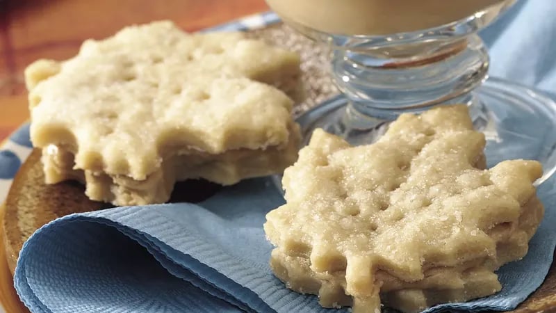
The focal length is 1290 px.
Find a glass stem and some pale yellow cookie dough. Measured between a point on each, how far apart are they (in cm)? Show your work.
Glass stem: pixel (407, 78), depth ≈ 30.2 cm
Pale yellow cookie dough: pixel (165, 111), depth ≈ 29.9 cm
Difference across the image ≈ 5.7 cm
Depth difference = 30.2 - 29.9 = 0.3 cm
Distance = sqrt(difference across the image^2 + depth difference^2) = sqrt(5.7^2 + 0.3^2) = 5.7 cm
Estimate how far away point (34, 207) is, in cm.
29.7
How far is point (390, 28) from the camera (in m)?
0.277
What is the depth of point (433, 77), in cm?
30.2
